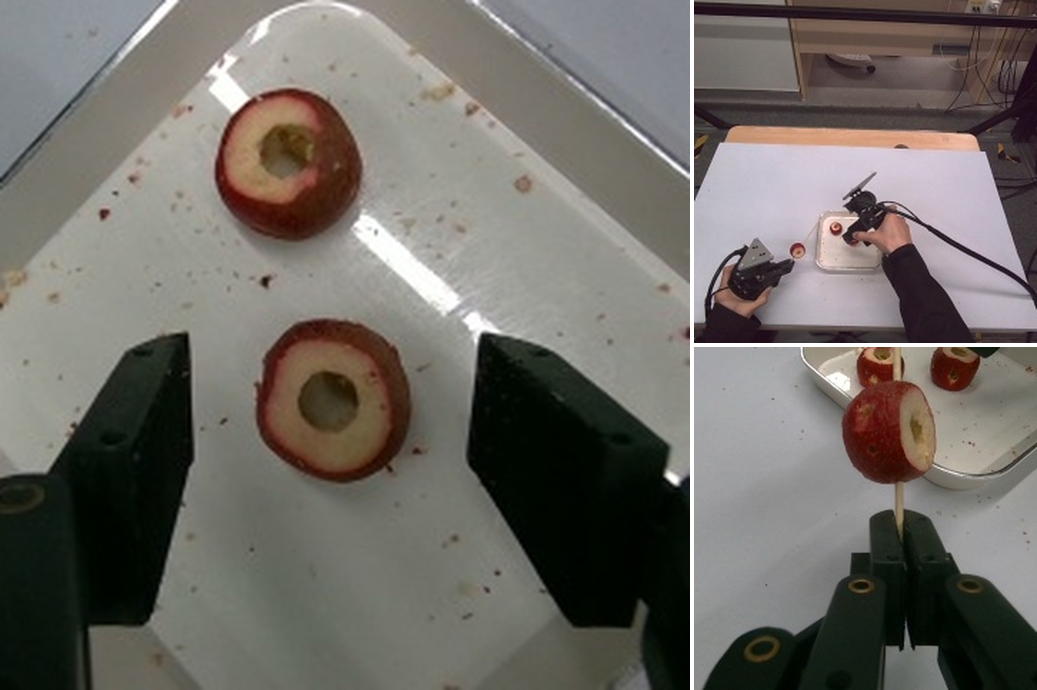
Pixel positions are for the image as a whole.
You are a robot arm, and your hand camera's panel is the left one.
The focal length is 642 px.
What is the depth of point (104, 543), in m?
0.071
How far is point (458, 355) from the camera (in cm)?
13.1
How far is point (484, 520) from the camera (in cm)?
12.8
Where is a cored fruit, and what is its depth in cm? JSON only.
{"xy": [331, 399], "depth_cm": 11.8}
